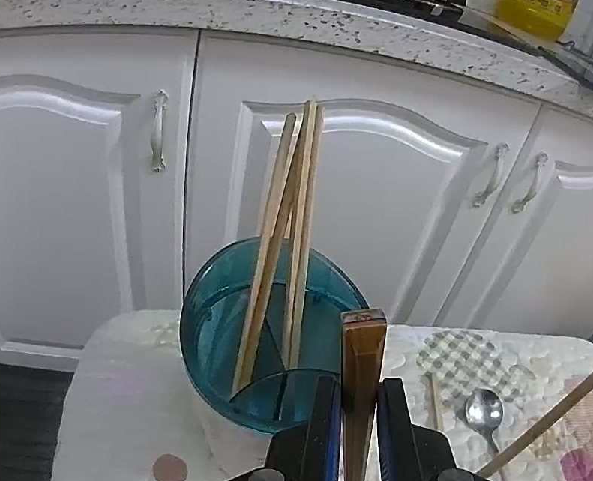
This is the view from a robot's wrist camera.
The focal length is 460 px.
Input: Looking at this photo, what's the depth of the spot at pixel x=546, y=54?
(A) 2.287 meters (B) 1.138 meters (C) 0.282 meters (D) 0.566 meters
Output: D
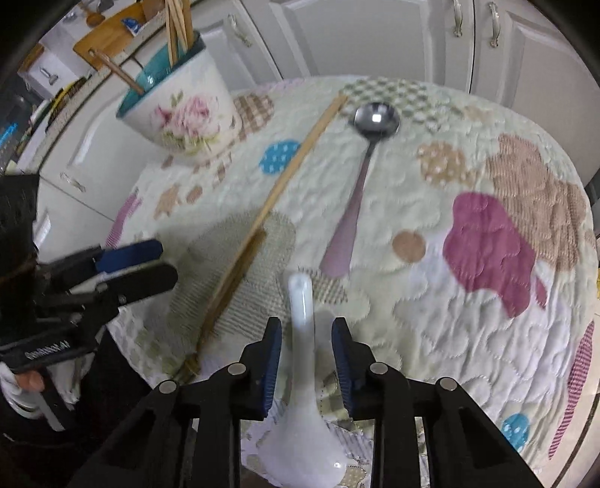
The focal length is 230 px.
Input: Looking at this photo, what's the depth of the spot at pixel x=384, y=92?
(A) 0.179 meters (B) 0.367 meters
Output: A
